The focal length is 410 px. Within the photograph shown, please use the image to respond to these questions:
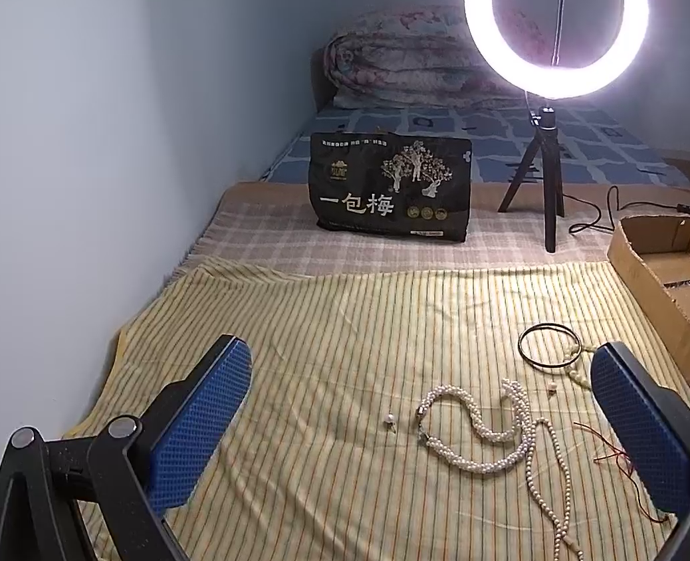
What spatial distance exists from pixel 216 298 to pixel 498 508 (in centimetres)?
39.4

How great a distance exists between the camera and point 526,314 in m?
0.438

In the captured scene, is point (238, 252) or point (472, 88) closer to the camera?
point (238, 252)

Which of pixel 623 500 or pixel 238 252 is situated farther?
pixel 238 252

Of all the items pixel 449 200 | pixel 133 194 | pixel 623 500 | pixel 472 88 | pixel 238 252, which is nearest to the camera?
pixel 623 500

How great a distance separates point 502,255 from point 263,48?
692 mm

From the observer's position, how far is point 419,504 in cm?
29.1

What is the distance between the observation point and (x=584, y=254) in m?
0.513

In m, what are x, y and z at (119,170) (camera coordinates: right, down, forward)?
(-0.283, -0.121, 0.436)

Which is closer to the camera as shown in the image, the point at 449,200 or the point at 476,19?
the point at 476,19

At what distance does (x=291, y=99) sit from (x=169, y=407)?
1076 millimetres

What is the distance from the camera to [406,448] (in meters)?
0.333

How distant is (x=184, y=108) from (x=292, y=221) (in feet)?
0.822

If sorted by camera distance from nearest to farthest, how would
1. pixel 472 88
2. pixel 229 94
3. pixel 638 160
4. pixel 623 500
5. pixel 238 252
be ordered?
pixel 623 500 < pixel 238 252 < pixel 229 94 < pixel 638 160 < pixel 472 88

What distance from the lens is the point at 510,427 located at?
0.331 metres

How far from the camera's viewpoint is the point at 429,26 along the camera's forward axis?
102.9cm

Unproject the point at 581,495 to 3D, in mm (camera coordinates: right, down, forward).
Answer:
(181, 186, 263)

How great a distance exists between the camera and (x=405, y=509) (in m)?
0.289

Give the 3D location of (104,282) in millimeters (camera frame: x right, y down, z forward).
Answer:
(-286, 11, 426)

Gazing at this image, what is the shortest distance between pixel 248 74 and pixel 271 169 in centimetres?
22.3

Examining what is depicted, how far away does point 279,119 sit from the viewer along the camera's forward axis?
958 millimetres

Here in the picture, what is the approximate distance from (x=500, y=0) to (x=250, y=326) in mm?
491

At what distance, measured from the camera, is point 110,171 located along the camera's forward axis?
420mm
